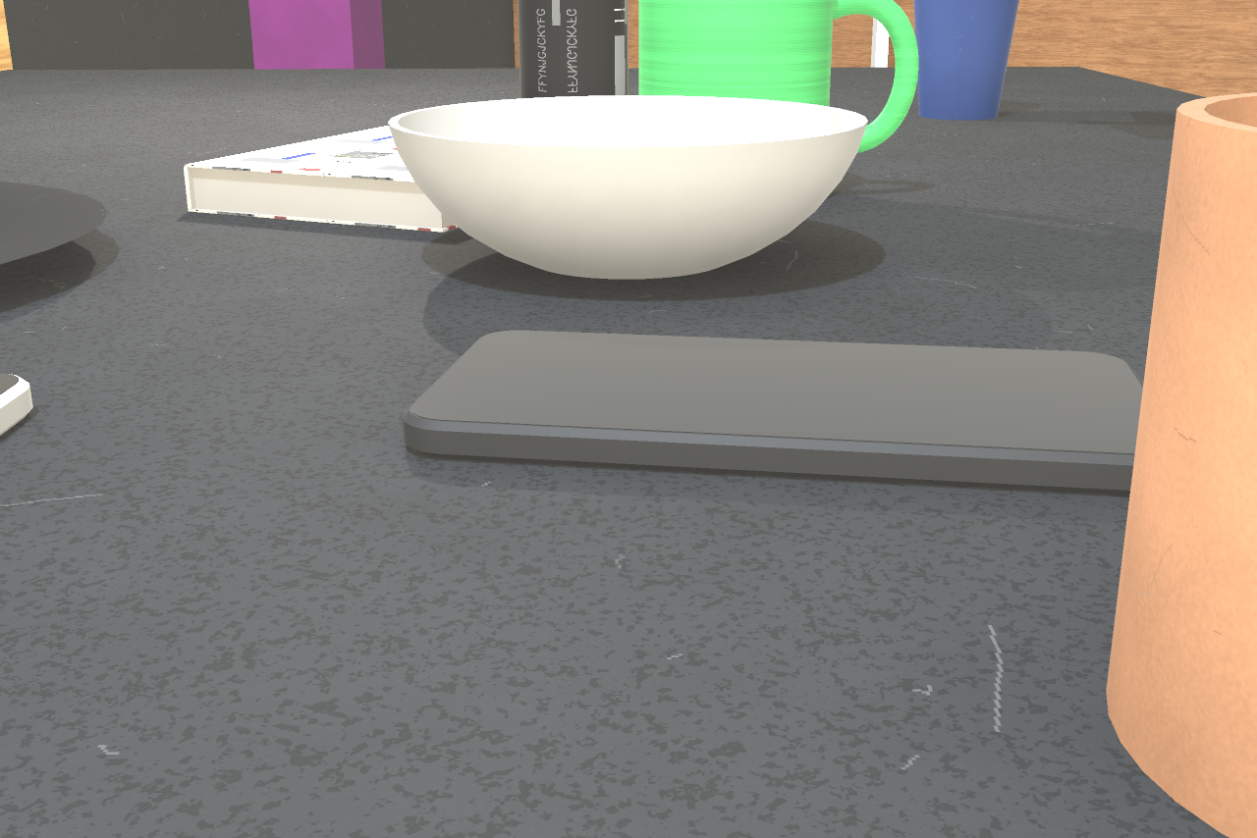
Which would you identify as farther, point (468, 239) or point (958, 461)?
point (468, 239)

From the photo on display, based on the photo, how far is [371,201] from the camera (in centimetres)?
52.6

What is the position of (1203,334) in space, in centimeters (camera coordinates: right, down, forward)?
(6.4, -0.9, 15.2)

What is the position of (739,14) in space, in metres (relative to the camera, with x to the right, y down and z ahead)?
(0.043, -0.158, 0.531)

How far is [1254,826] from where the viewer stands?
15.4 cm

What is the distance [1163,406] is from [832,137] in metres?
0.260

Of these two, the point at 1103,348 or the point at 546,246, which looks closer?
the point at 1103,348

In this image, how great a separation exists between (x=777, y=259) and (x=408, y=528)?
249 mm

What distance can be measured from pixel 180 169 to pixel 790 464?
50.0 centimetres

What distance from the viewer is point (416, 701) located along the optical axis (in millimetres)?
188

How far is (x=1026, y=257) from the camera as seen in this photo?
467mm

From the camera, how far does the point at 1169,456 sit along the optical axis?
16.1 centimetres

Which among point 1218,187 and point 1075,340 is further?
point 1075,340

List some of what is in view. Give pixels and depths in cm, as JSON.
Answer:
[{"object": "phone", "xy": [788, 409], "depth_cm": 28.3}]

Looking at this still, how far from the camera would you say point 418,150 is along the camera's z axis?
415 millimetres

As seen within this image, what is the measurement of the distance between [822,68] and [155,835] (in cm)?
46.1

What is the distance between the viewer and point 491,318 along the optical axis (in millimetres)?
390

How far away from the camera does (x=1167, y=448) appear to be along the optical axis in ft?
0.530
